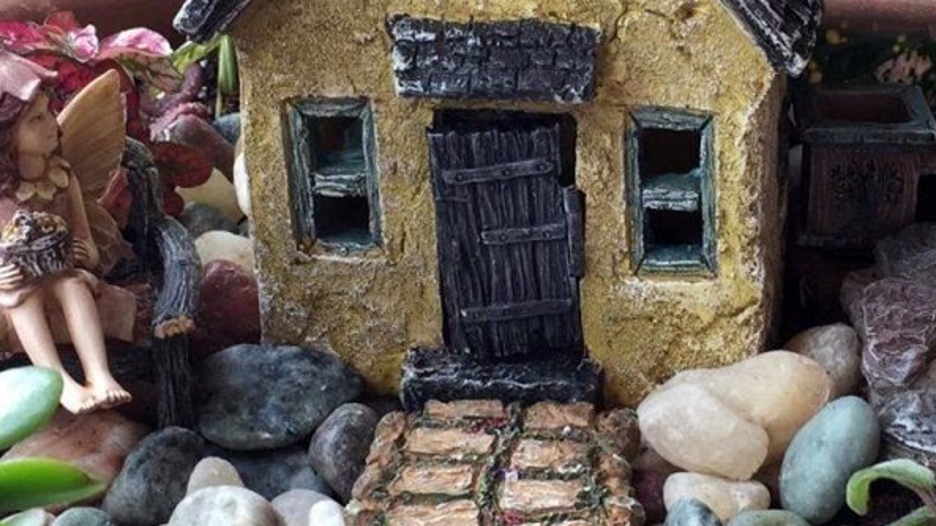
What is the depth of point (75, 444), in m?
0.461
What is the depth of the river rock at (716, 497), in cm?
45.0
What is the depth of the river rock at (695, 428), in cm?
45.9
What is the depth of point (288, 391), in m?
0.474
